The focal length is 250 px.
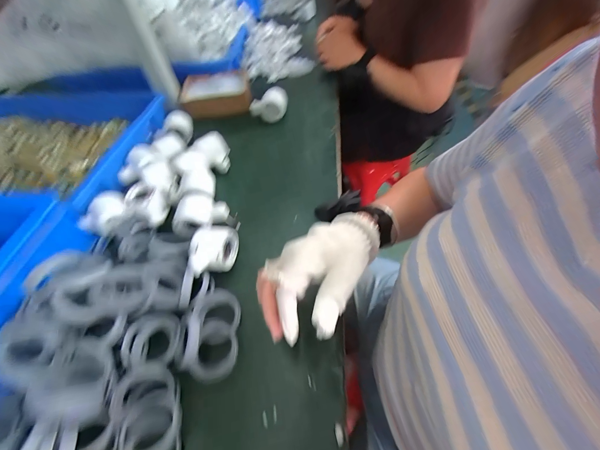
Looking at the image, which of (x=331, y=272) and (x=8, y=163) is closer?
(x=331, y=272)

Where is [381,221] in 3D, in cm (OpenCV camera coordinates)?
(9.8, -0.5, 30.4)

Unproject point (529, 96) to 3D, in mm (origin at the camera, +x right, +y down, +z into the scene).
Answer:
(185, -103, 203)

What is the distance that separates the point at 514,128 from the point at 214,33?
106.2 cm

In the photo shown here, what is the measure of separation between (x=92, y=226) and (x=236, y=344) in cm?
32.1

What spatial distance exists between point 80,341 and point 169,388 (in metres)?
0.116

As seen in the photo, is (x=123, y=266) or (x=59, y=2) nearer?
(x=123, y=266)

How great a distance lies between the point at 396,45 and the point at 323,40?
0.813 ft

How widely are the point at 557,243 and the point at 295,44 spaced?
1.159m

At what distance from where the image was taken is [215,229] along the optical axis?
15.59 inches

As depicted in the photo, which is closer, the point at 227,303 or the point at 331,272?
the point at 331,272

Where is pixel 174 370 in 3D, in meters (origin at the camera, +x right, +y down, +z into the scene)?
(-0.151, 0.175, 0.303)

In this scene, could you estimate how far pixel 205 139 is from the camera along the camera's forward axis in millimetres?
526

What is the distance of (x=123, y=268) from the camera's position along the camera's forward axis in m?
0.344

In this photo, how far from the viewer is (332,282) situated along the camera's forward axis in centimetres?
23.8

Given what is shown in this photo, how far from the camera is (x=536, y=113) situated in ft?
0.630

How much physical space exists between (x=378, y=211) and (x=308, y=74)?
0.716m

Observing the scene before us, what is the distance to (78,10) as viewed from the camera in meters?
0.597

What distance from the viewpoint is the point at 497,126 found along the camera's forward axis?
0.227 meters

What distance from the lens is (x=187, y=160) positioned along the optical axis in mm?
512

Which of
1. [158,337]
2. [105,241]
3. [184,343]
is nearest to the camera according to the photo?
[184,343]

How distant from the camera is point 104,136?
0.617 meters

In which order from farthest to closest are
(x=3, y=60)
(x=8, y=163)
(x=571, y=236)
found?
1. (x=3, y=60)
2. (x=8, y=163)
3. (x=571, y=236)
